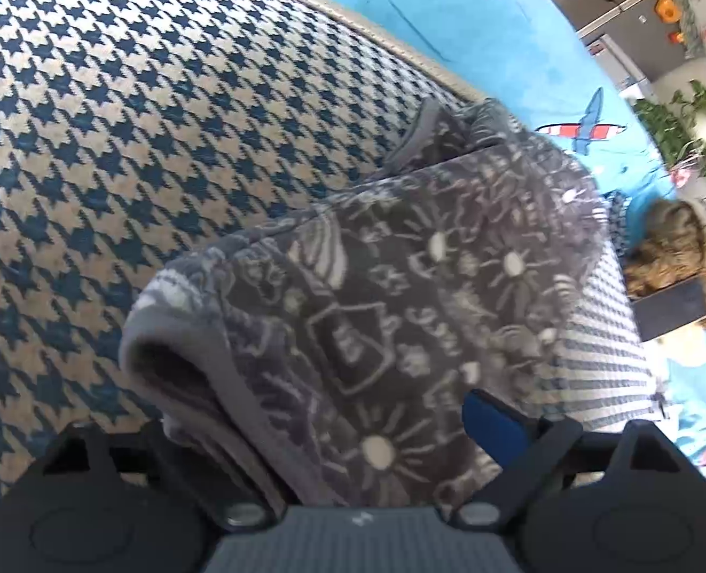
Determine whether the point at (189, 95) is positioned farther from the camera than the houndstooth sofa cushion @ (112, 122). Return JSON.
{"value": true}
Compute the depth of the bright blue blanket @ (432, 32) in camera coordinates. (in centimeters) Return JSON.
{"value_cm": 37.9}
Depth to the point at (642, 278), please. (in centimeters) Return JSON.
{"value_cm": 54.6}
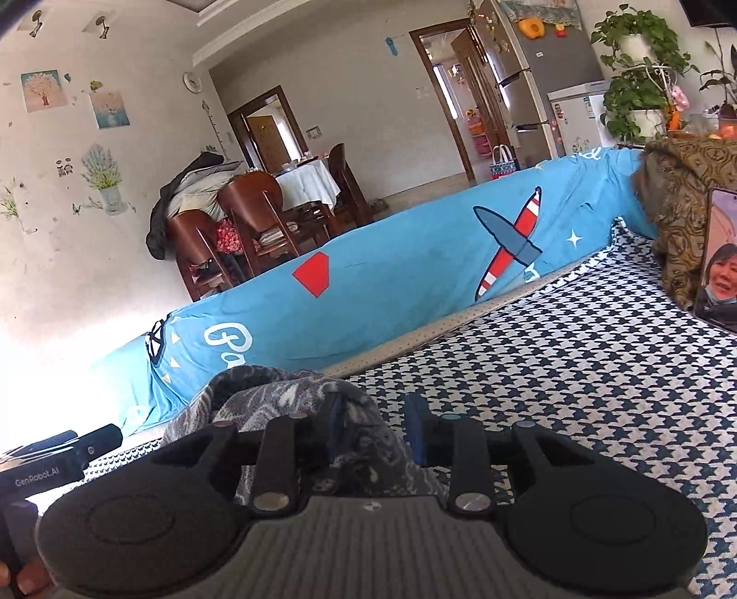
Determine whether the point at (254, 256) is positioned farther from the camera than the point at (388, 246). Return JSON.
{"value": true}
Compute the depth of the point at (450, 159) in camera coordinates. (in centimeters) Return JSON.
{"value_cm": 376.6}
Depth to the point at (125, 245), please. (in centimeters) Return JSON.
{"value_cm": 153.0}
